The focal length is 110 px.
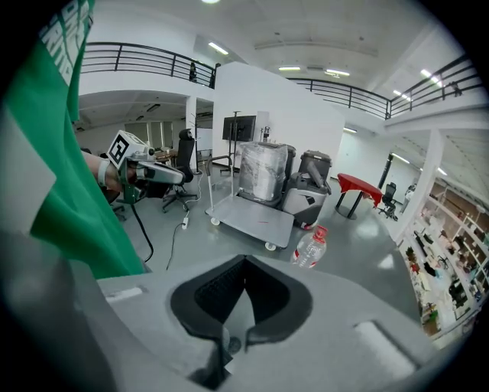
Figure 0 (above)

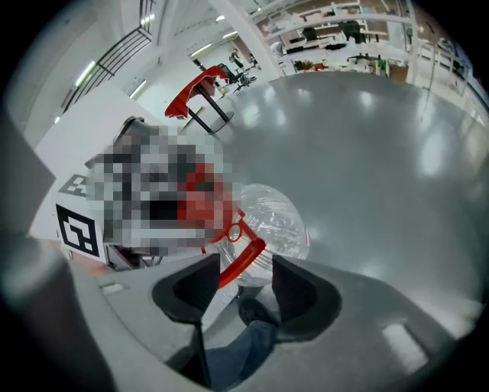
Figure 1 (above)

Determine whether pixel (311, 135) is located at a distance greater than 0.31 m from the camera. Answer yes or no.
yes
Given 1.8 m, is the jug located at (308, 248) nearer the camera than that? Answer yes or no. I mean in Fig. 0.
yes
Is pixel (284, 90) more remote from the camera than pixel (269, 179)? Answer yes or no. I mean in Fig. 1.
yes
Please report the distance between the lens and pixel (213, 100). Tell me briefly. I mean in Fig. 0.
The camera is 3.24 m from pixel (213, 100).
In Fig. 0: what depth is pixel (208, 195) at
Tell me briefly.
That's 2.21 m.
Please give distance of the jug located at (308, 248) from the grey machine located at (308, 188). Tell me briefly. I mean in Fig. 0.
0.75 m
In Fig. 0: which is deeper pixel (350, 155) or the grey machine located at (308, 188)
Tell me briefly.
Pixel (350, 155) is more distant.
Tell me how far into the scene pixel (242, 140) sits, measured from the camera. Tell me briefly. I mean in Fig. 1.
The depth is 1.07 m.
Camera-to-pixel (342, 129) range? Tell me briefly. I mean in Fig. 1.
It's 0.55 m away.
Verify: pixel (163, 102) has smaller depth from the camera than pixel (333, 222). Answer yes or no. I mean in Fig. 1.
no
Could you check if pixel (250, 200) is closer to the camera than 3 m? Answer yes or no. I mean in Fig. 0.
yes
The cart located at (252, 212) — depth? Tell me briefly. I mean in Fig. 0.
That's 1.52 m.
